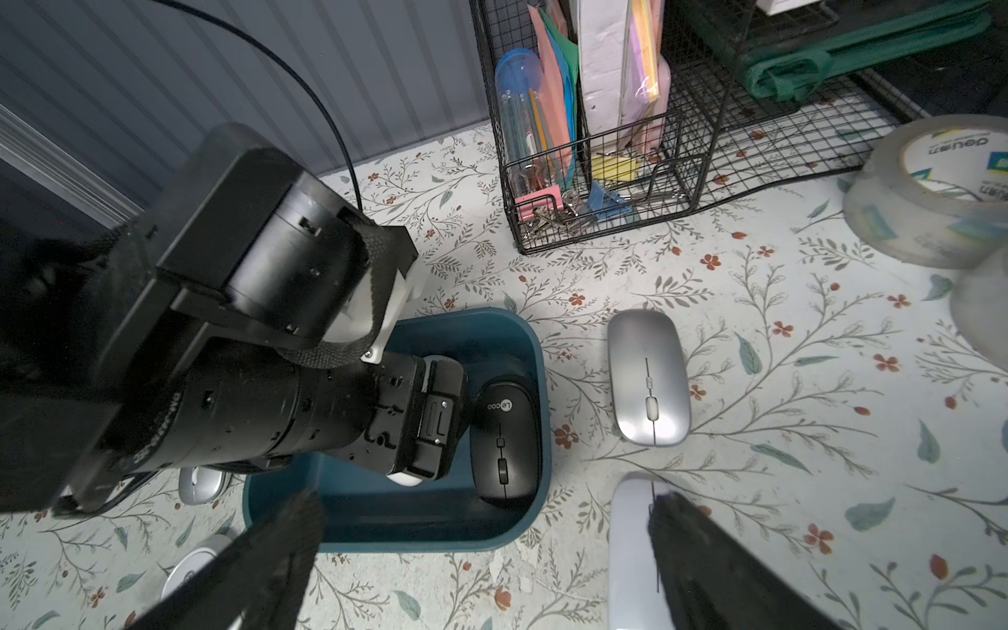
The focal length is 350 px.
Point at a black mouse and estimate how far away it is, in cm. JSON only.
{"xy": [505, 449], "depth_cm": 27.1}
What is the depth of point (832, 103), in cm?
38.5
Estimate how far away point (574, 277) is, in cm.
37.0
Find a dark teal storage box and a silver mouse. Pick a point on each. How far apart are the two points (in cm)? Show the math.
Dark teal storage box: at (383, 517), depth ≈ 30.0 cm
Silver mouse: at (646, 350), depth ≈ 28.8 cm
Difference across the image ≈ 25.5 cm
Depth difference = 30.0 - 28.8 = 1.2 cm
Total distance = √(difference across the image² + depth difference²) = √(25.5² + 1.2²) = 25.5 cm
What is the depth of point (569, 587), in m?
0.245
